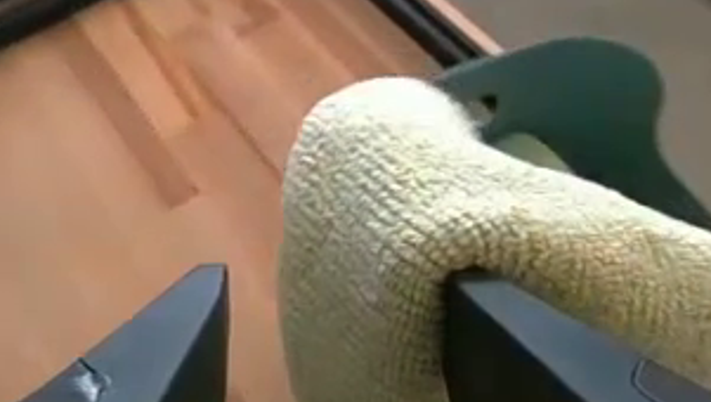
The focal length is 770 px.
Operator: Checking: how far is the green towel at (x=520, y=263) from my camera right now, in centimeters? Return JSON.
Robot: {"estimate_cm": 10.6}
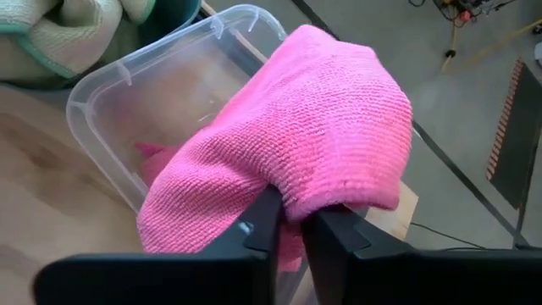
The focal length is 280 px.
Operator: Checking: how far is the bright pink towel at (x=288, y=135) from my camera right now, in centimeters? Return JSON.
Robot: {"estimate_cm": 9.9}
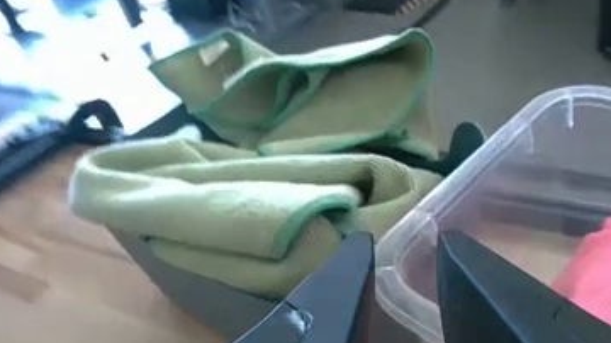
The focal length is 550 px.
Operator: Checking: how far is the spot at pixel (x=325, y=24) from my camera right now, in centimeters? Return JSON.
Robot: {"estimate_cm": 322.3}
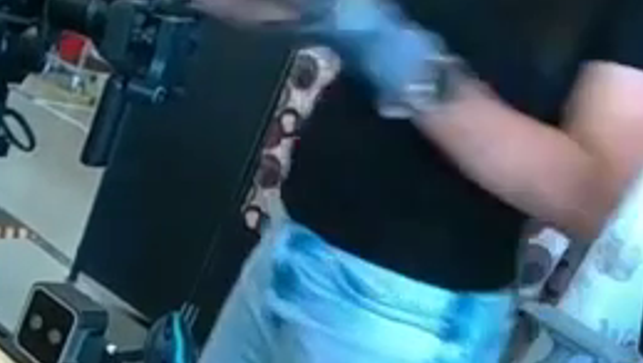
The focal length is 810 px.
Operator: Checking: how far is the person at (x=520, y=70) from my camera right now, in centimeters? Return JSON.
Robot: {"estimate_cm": 73.4}
